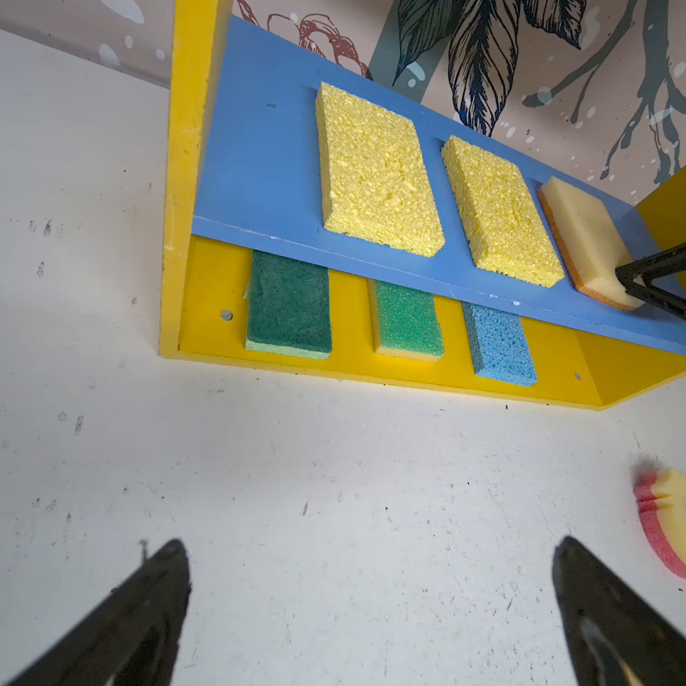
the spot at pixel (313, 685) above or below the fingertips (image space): Below.
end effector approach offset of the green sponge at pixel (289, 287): 254 mm.
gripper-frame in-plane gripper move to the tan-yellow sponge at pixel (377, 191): Right by 5 mm and up by 55 mm.
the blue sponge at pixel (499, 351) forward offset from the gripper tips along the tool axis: 308 mm.
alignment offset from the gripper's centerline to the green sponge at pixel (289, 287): Left by 69 mm and down by 28 mm.
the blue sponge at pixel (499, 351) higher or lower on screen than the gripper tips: Higher.
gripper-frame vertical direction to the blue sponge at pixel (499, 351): Down.
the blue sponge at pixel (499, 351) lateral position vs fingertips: Right by 143 mm.
